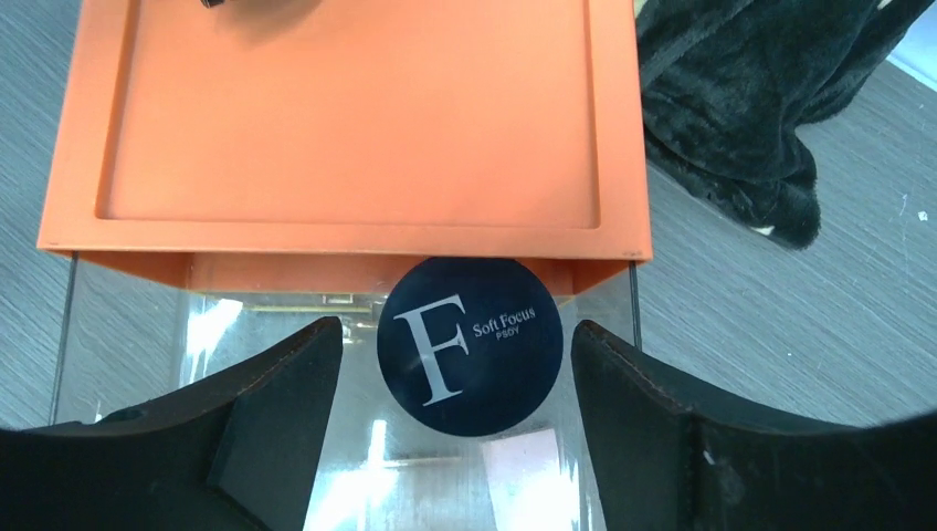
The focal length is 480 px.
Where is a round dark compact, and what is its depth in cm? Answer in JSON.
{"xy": [469, 344], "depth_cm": 15.7}
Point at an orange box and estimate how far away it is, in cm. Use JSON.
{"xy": [343, 122], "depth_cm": 13.4}
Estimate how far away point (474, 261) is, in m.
0.16
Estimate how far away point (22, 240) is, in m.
0.34
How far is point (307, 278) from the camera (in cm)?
19.3
